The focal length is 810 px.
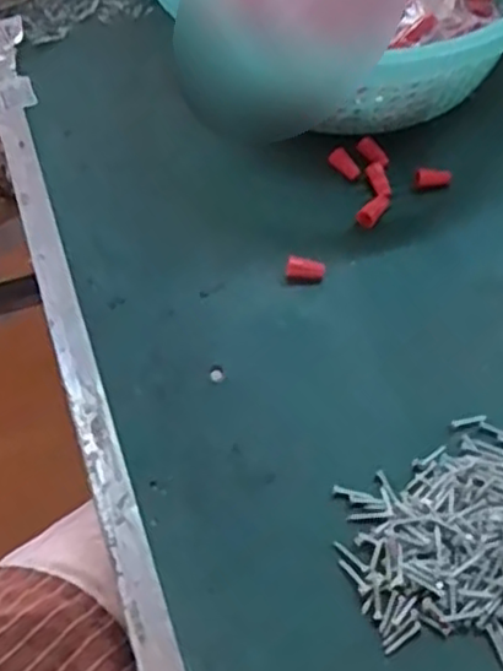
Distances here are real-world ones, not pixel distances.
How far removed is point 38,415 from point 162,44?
0.793m

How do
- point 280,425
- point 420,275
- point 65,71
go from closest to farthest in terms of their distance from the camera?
point 280,425 < point 420,275 < point 65,71

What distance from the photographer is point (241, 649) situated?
40.1cm

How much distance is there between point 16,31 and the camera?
594mm

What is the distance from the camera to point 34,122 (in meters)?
0.561

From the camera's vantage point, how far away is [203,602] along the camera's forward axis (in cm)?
41.1

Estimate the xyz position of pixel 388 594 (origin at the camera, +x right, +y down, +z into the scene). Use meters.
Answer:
(0.064, 0.122, 0.406)

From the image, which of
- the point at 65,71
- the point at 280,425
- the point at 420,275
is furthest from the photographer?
the point at 65,71

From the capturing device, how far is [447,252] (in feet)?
1.661

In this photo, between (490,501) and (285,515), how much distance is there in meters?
0.102

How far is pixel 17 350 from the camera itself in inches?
47.99

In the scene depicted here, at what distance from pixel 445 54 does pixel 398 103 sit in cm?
4.5

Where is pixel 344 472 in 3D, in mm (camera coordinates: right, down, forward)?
(48, 71, 437)

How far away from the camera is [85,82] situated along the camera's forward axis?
0.571 metres

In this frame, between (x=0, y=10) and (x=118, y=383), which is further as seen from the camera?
(x=0, y=10)

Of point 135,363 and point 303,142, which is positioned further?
point 303,142

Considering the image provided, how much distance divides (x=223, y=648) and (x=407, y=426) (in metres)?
0.147

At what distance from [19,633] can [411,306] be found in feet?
0.911

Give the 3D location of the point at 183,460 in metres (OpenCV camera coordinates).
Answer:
(-0.037, 0.066, 0.442)

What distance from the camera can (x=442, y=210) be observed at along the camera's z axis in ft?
1.706

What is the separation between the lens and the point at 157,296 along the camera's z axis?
486 mm

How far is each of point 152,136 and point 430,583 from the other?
31.9cm

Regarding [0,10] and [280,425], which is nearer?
[280,425]
